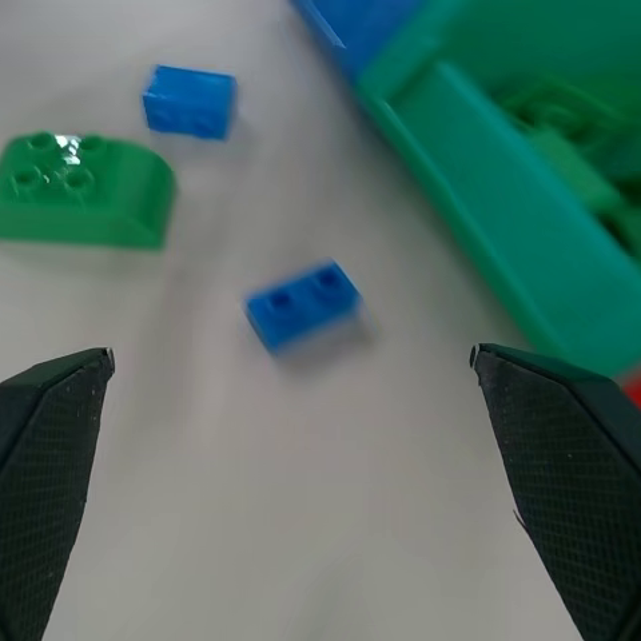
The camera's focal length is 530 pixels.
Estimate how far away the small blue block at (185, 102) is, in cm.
19.1
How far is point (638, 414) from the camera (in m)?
0.07
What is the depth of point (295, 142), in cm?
20.0
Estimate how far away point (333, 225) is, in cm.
17.9
